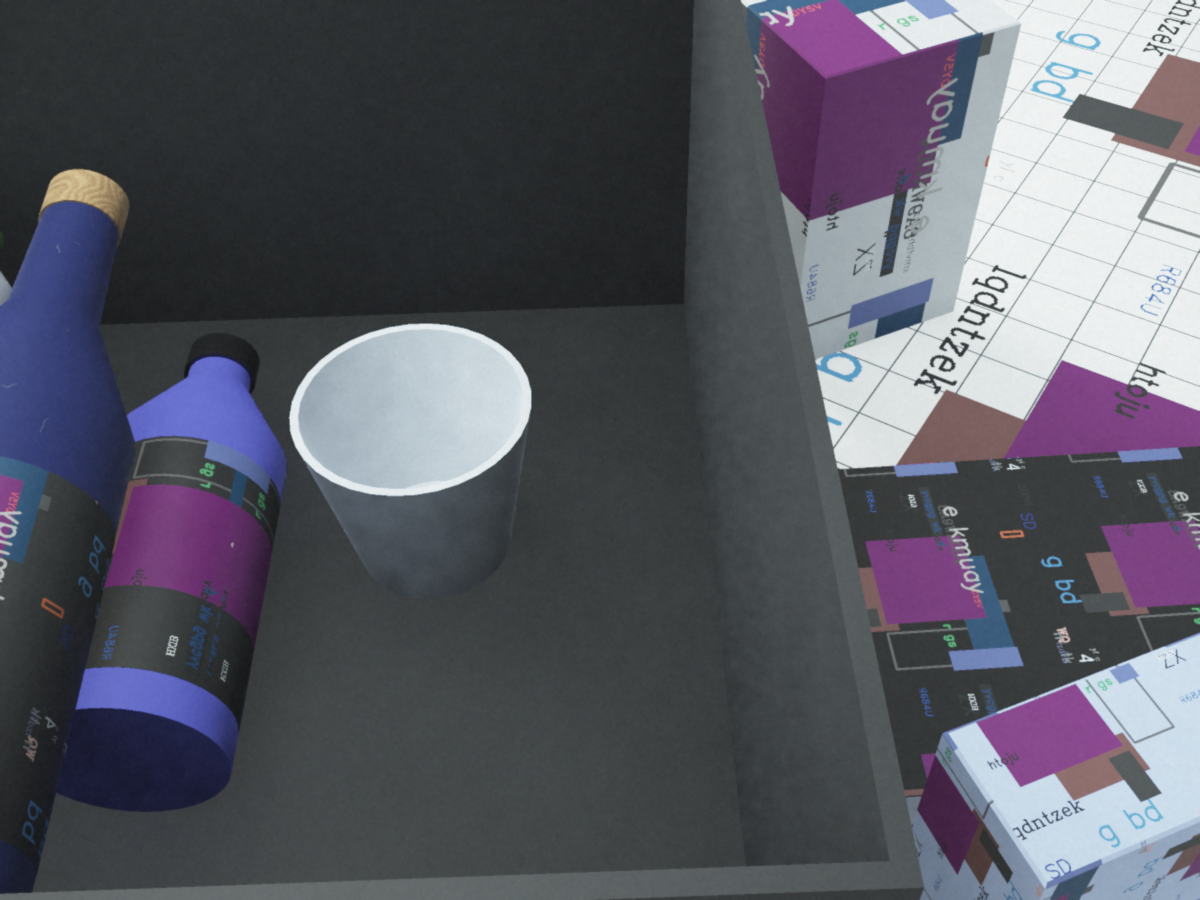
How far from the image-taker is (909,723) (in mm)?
443

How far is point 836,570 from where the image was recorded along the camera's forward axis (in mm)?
252

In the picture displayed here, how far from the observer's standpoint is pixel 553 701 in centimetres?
48.4

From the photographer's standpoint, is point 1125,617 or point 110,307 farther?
point 110,307

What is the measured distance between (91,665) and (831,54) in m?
0.351

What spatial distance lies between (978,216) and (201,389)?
41.0 cm

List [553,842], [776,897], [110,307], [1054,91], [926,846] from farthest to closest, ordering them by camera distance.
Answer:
[1054,91]
[110,307]
[553,842]
[926,846]
[776,897]

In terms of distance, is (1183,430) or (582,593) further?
(1183,430)

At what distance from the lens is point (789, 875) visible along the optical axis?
21.0cm

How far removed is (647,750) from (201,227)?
31.7 centimetres

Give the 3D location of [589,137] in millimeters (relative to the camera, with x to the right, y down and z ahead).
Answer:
(-5, -137, 564)

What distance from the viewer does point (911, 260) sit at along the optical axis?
59.1 centimetres

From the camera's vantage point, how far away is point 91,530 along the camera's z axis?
15.79 inches

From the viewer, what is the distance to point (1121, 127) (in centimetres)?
73.6

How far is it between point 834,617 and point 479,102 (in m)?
0.360

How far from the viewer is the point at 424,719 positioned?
480mm

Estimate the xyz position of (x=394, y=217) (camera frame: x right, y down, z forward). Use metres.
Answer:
(-0.094, -0.107, 0.593)

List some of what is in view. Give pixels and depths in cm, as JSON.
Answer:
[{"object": "cup", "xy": [416, 438], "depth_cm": 54.0}, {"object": "box", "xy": [880, 149], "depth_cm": 53.3}]
